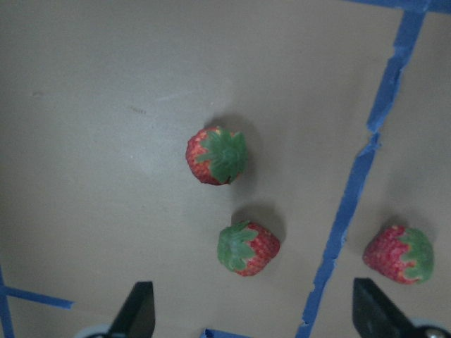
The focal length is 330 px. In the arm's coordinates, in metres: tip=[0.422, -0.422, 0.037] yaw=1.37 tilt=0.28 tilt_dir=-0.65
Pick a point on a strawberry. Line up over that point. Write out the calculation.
Strawberry: at (248, 246)
Where the gripper would land: (253, 263)
Offset right in the picture: about -0.003 m
Offset up in the picture: about 0.009 m
Picture right, in the arm's axes = (cos(yaw), sin(yaw)) = (cos(1.37), sin(1.37)) = (0.199, 0.980)
Picture up, in the arm's axes = (-sin(yaw), cos(yaw)) = (-0.980, 0.199)
Move = offset right * picture right + offset up * picture up = -0.003 * (0.199, 0.980) + 0.009 * (-0.980, 0.199) = (-0.009, -0.001) m
Goal = tip + move = (0.422, -0.422) + (-0.009, -0.001) = (0.413, -0.423) m
Distance to move = sqrt((-0.009)^2 + (-0.001)^2) = 0.009 m
Already lined up (within 0.02 m)? 0.009 < 0.02, so yes
